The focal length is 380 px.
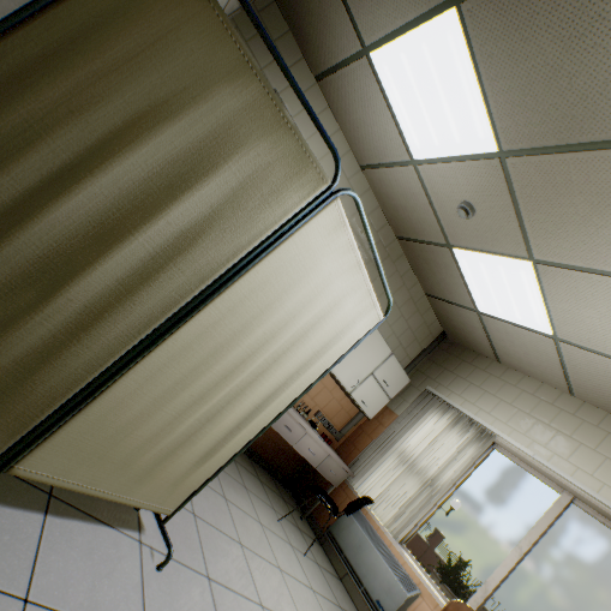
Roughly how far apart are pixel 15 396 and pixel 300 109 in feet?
12.5

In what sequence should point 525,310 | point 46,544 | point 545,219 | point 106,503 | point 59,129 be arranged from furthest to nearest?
point 525,310, point 545,219, point 106,503, point 46,544, point 59,129

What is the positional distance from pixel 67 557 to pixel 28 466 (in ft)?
1.35

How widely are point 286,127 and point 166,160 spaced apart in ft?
1.44

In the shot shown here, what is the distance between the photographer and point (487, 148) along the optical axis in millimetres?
2873

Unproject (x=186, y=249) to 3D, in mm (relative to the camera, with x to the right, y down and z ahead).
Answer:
(-412, -194, 1388)

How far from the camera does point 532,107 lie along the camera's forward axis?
2.39m

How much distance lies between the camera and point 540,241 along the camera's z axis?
304cm

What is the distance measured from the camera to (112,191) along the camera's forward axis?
1.29m

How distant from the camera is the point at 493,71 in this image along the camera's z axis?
245 cm

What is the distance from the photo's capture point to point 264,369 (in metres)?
1.80

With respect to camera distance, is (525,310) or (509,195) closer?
(509,195)

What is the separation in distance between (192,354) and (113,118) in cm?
83

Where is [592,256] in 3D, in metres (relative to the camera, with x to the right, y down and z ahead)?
(2.11, -0.36, 2.73)

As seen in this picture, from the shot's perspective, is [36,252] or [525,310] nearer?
[36,252]

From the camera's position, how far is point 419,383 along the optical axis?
18.3ft

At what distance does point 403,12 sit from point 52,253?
277 cm

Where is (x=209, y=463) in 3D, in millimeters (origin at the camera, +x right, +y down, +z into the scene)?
(-479, 802, 1923)

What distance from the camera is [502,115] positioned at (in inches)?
102

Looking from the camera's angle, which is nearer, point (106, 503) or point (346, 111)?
point (106, 503)

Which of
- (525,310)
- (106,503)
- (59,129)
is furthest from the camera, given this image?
(525,310)

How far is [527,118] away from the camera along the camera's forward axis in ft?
8.08

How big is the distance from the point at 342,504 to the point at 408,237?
138 inches
